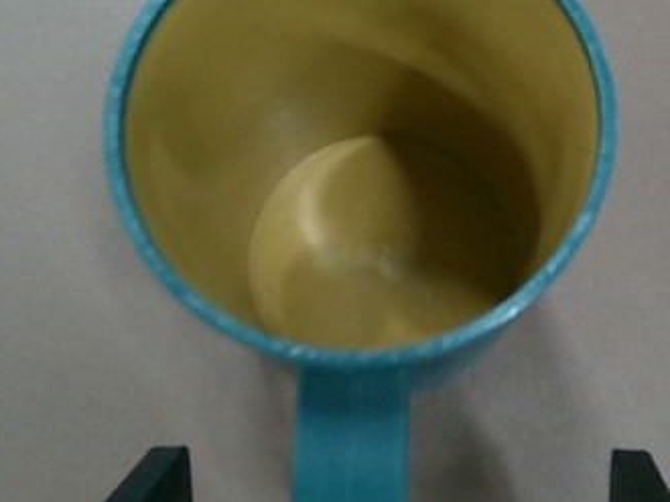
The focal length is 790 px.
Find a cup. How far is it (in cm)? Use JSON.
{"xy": [358, 108], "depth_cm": 20.8}
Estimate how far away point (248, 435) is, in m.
0.20
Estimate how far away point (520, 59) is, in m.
0.16
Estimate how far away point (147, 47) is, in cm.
12.7
